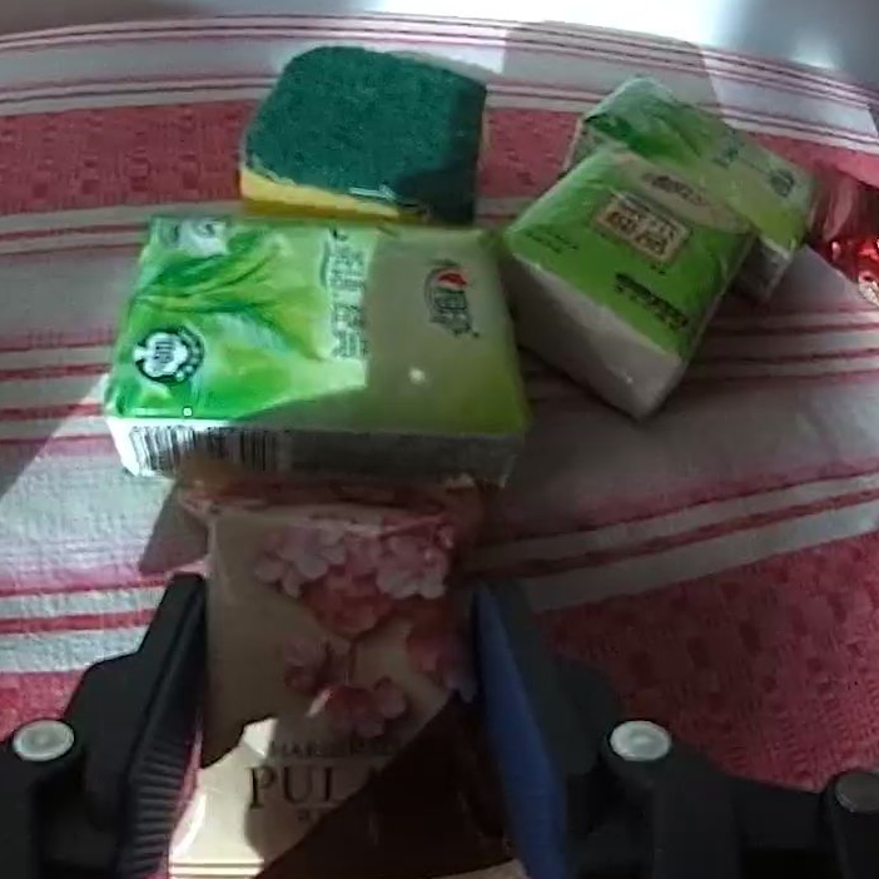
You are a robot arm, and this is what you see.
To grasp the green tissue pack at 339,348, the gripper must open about 70 mm.
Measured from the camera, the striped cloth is 152 mm away.
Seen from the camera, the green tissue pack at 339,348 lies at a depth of 130 mm.
